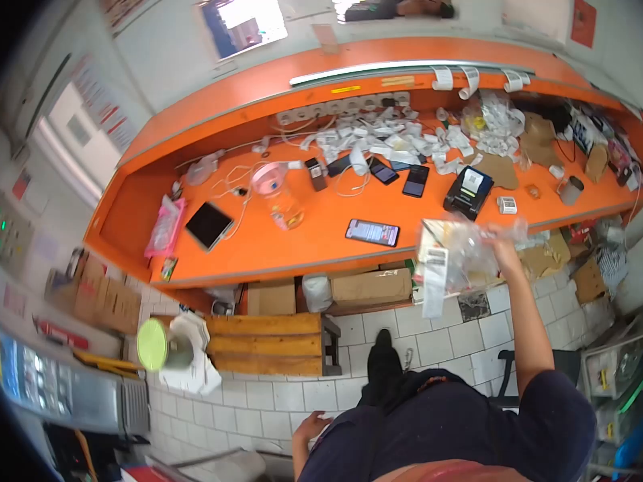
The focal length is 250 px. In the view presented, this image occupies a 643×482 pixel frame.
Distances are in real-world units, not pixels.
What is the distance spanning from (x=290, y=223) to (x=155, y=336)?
86.4 cm

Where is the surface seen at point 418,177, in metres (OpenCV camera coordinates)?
(0.373, -0.248, 0.889)

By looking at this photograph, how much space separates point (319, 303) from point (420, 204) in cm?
76.5

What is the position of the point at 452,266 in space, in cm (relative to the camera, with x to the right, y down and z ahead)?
(30.7, 6.3, 52.5)

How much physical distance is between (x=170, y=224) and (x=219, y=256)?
1.235 feet

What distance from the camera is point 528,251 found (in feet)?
3.261

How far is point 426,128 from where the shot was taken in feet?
3.283

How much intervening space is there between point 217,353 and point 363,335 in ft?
2.768

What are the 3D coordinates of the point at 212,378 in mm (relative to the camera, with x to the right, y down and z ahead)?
(-578, 700, 1038)

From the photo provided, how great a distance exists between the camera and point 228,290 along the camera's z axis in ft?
4.763

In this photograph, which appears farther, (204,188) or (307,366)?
(204,188)

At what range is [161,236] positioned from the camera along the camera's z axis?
40.87 inches

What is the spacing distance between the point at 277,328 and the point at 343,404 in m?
0.633

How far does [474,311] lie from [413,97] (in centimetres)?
127.8

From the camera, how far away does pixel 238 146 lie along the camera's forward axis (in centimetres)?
128.7

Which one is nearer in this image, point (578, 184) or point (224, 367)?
point (578, 184)

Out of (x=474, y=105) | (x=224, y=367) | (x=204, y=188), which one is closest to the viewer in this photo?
(x=474, y=105)

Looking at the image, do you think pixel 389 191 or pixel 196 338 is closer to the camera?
pixel 389 191

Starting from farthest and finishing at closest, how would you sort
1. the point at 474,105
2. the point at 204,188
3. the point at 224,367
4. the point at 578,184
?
the point at 204,188 → the point at 224,367 → the point at 474,105 → the point at 578,184

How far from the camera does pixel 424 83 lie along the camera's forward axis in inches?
24.84

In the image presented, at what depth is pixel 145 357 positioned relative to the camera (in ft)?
2.913

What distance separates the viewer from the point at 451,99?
97.8cm

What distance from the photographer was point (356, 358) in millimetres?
1344
